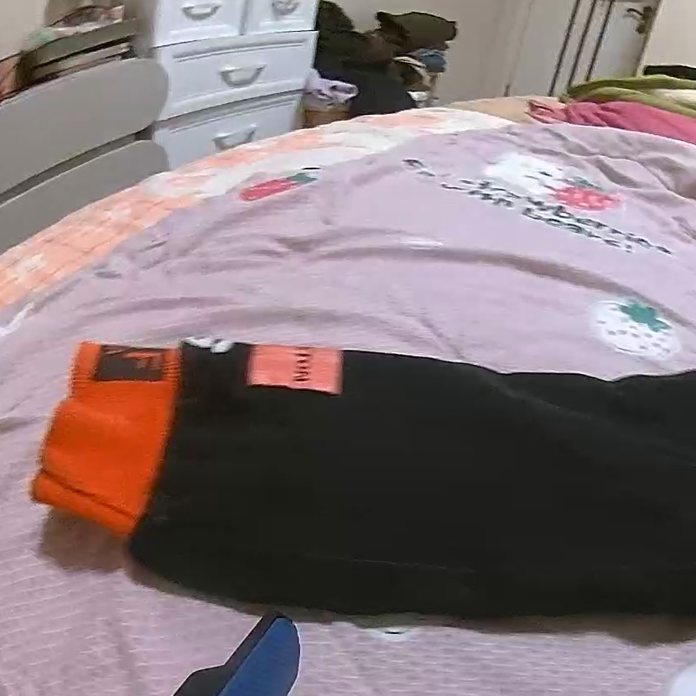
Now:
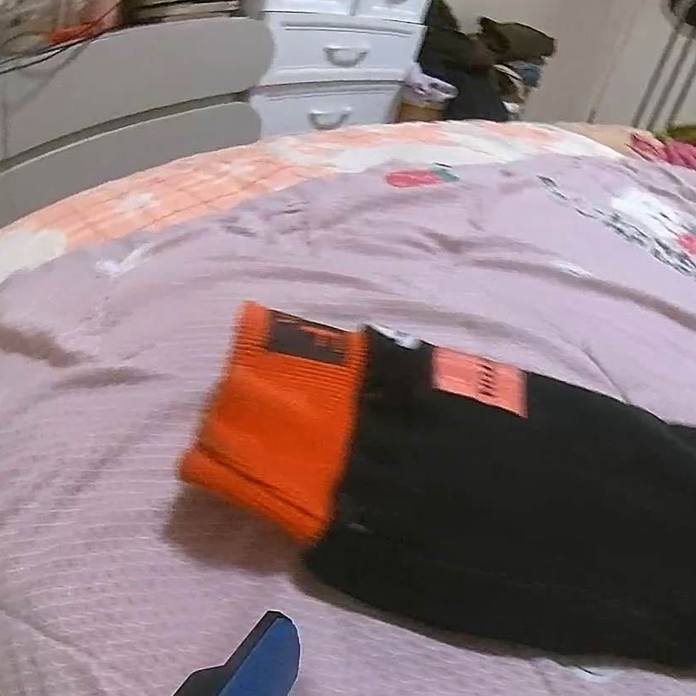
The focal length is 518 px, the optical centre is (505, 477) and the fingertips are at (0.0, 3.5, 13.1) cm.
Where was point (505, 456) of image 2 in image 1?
[320, 435]
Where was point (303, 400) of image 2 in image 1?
[124, 417]
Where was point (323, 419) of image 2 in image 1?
[141, 431]
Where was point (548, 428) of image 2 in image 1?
[363, 401]
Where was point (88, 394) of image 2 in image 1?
out of view
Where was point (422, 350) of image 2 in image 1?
[237, 352]
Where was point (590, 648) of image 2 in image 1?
[393, 609]
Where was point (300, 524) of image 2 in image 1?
[122, 524]
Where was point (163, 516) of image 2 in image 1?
[37, 536]
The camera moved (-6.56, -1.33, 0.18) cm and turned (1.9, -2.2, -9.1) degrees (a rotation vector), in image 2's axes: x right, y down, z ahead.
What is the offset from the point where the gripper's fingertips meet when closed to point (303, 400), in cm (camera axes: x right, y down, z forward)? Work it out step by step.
Match in image 1: (124, 417)
Lens distortion: too large to triangulate
Depth by eye ~ 15.9 cm
Right of the camera ~ -6.6 cm
Down from the camera ~ -2.5 cm
Offset = (right, down, depth) - fingertips = (-6.6, -2.5, 15.9) - (0.0, 3.5, 13.1) = (-6.6, -6.0, 2.8) cm
Between the fingers? no
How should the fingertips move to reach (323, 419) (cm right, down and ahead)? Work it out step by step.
Match in image 1: (141, 431)
Lens distortion: too large to triangulate
Depth by eye ~ 16.2 cm
Right of the camera ~ -6.0 cm
Down from the camera ~ -1.9 cm
Offset = (right, down, depth) - fingertips = (-6.0, -1.9, 16.2) - (0.0, 3.5, 13.1) = (-6.0, -5.4, 3.1) cm
Between the fingers? no
